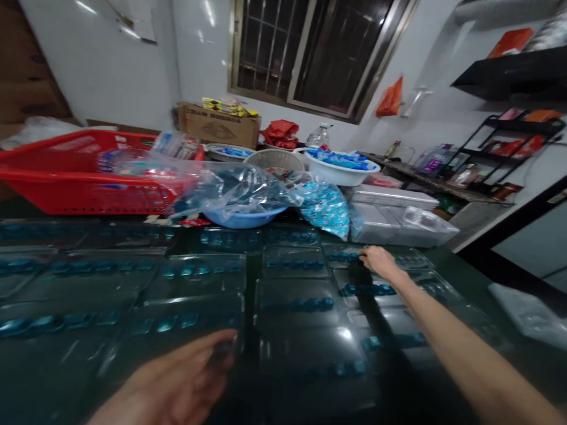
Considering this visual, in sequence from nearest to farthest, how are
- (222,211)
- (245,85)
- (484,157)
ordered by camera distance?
(222,211), (484,157), (245,85)

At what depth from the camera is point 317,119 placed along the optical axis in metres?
1.837

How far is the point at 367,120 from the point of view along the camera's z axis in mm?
1911

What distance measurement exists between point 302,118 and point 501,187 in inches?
71.48

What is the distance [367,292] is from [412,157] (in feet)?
7.875

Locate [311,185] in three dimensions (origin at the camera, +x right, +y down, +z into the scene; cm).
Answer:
(9.1, -11.5, 59.2)

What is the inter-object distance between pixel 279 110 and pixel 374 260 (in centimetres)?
189.3

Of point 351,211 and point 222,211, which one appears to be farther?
point 351,211

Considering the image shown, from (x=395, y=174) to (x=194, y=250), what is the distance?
6.092 ft

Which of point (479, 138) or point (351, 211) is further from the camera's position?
point (479, 138)

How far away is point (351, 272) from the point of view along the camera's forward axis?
0.441m

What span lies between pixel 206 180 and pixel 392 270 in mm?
441

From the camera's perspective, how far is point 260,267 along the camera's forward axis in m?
0.406

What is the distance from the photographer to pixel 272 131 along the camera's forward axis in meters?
1.191

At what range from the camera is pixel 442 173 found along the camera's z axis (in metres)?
1.562

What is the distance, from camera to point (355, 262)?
1.547 ft

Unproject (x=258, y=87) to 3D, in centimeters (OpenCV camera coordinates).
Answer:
(-21.8, -148.8, 164.9)

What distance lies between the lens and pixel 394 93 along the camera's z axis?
167.5 cm

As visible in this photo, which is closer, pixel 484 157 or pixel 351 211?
pixel 351 211

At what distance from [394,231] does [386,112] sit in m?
2.077

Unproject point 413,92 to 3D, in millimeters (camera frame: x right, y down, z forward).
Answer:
(1212, -1505, 1578)

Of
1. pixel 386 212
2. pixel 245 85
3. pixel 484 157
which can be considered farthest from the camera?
pixel 245 85

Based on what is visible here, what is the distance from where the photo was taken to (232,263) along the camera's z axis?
41.1 cm
